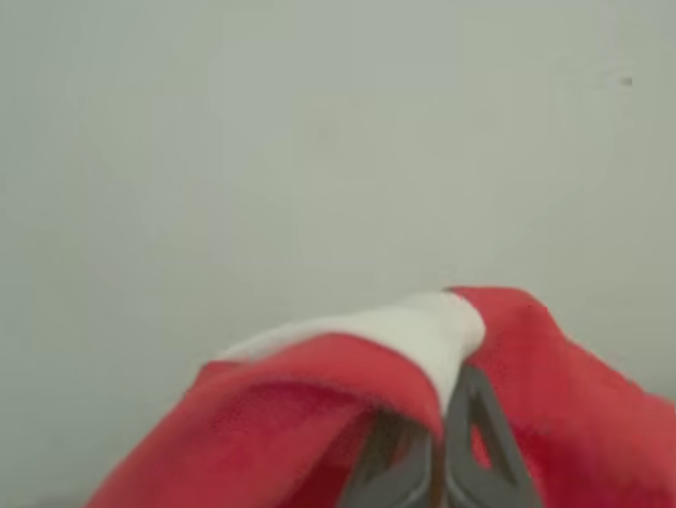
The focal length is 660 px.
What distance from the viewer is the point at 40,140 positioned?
0.363 meters

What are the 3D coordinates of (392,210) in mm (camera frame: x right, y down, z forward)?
(34, -26, 409)

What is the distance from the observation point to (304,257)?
414 millimetres

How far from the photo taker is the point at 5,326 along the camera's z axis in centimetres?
40.6

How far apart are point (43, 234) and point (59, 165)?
41 mm

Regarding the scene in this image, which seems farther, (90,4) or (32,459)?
(32,459)

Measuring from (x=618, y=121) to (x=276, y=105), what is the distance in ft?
0.696

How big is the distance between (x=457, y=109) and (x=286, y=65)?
99 mm

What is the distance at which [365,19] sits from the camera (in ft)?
1.175

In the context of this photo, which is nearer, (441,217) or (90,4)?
(90,4)

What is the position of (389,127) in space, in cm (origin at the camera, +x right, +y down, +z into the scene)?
(3.1, -7.2, 38.6)

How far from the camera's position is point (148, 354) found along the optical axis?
42.8 cm

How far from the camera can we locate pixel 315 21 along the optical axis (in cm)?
35.6

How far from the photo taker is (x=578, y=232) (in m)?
0.437

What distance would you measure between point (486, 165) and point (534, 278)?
0.097 meters

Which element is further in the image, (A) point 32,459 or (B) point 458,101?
(A) point 32,459

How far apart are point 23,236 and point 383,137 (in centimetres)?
20.3

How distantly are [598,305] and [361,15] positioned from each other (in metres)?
0.268

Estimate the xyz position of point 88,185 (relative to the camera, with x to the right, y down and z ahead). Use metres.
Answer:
(-0.130, -0.034, 0.377)

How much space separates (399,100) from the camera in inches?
14.96

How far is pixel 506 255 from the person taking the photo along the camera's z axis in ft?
1.434
